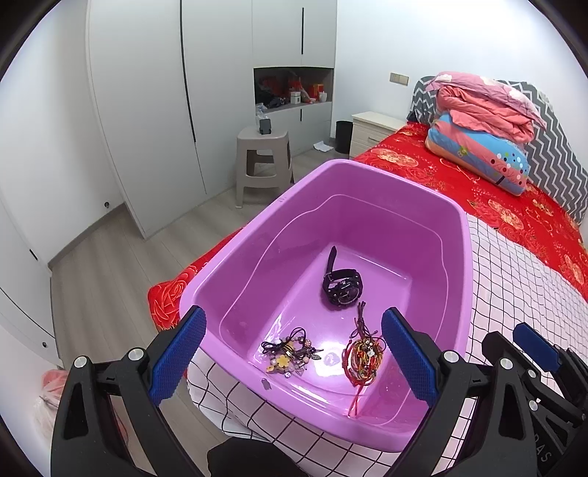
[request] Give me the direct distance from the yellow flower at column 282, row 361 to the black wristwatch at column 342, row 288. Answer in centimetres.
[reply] 15.0 centimetres
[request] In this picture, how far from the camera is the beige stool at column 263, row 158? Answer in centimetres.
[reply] 138.4 centimetres
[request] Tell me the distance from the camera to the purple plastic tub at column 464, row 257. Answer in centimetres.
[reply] 21.6 centimetres
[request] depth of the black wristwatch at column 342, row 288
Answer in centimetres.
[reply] 35.5 centimetres
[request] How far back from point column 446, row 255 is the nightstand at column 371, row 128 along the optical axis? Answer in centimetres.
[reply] 126.9 centimetres
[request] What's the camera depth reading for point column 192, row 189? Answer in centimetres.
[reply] 134.8 centimetres
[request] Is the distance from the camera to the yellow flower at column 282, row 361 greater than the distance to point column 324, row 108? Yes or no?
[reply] no
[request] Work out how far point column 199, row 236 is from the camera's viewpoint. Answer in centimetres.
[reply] 125.8 centimetres
